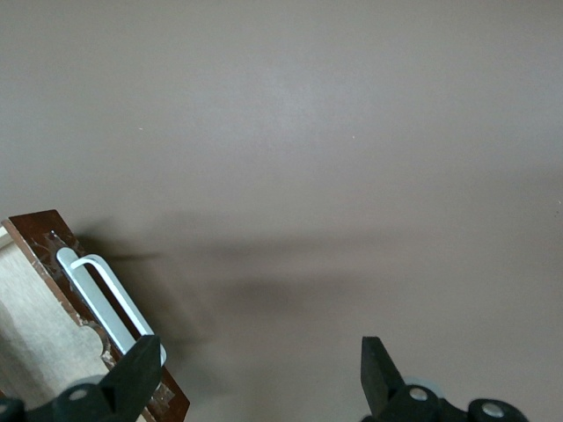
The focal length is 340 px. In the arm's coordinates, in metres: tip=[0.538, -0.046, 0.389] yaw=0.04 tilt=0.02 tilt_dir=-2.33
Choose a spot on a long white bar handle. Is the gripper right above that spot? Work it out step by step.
Long white bar handle: pixel (73, 264)
Where the gripper would land: (278, 204)
Error right in the picture ≈ -0.233 m
Error up in the picture ≈ -0.042 m
Picture right, in the arm's axes = (cos(yaw), sin(yaw)) = (cos(0.04), sin(0.04)) = (0.999, 0.040)
Picture up, in the arm's axes = (-sin(yaw), cos(yaw)) = (-0.040, 0.999)
Move = error right × picture right + error up × picture up = -0.233 × (0.999, 0.040) + (-0.042) × (-0.040, 0.999) = (-0.231, -0.051) m
New position = tip + move = (0.538, -0.046) + (-0.231, -0.051) = (0.307, -0.097) m
Length of the move = √((-0.231)² + (-0.051)²) = 0.237 m
Lined up (within 0.02 m)? 0.237 ≥ 0.02, so no
